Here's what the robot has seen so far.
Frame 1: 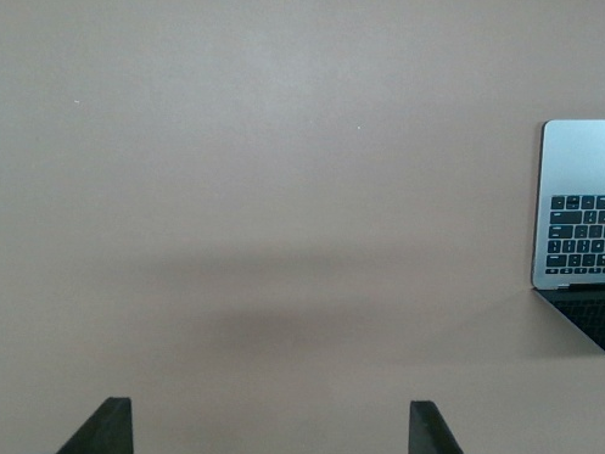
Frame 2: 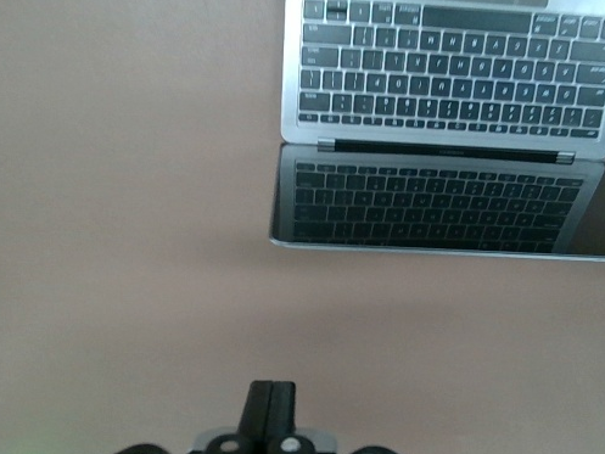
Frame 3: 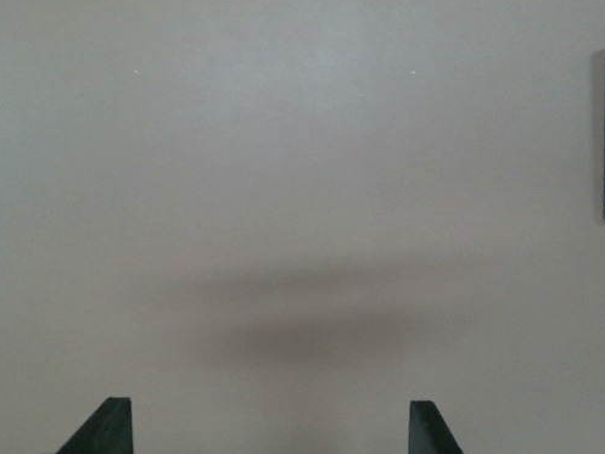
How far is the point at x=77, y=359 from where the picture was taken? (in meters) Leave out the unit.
0.624
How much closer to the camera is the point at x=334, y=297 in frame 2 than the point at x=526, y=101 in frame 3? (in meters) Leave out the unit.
0.096
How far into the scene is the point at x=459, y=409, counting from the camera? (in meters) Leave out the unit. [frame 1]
0.624
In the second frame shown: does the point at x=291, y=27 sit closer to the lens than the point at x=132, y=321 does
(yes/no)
Yes
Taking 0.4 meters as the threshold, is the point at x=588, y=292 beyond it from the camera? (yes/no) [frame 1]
Yes
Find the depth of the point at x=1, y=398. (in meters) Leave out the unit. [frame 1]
0.596
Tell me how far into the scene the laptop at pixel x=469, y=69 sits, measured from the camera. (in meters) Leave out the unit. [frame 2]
0.404
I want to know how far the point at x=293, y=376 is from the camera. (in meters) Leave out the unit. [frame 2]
0.480
